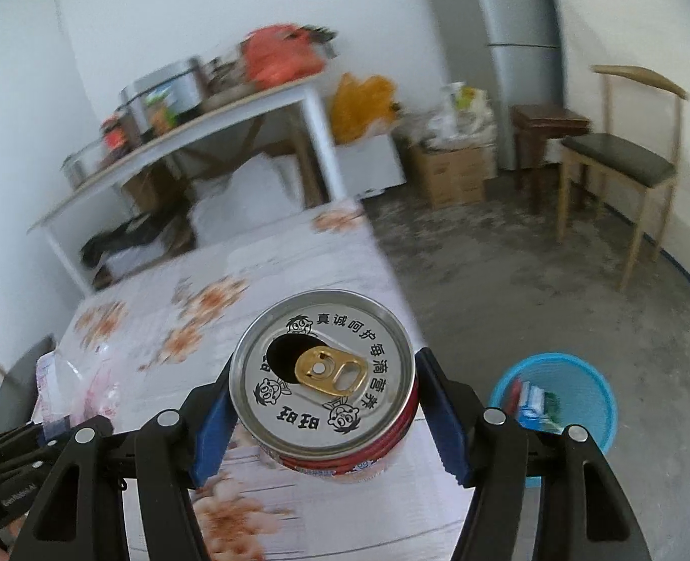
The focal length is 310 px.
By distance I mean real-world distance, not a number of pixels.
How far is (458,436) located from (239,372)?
72 millimetres

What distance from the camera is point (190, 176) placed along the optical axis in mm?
1821

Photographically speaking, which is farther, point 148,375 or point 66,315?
point 66,315

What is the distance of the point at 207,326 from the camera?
38.6 centimetres

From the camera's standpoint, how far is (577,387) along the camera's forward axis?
450 millimetres

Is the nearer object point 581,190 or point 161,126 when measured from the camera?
point 161,126

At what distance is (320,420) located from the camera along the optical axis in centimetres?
8.5

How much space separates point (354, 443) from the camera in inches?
3.14

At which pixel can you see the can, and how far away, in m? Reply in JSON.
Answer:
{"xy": [325, 376], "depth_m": 0.094}

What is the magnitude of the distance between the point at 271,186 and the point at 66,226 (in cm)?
102.9

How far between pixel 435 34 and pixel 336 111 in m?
0.990

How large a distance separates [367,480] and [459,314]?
2.566 ft

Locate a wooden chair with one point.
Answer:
(620, 169)

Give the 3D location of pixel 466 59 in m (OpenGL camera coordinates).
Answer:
(0.729, 1.278, -1.365)

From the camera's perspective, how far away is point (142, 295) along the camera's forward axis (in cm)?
51.2

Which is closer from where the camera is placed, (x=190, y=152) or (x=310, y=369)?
(x=310, y=369)

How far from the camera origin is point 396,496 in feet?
0.589

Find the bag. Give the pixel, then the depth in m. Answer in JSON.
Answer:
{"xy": [76, 386], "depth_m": 0.341}

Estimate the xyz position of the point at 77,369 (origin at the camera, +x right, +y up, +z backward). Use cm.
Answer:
(-46.7, -15.8, -37.6)

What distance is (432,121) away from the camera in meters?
1.236

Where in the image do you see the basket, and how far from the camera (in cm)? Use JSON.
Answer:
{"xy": [579, 401], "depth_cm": 44.4}
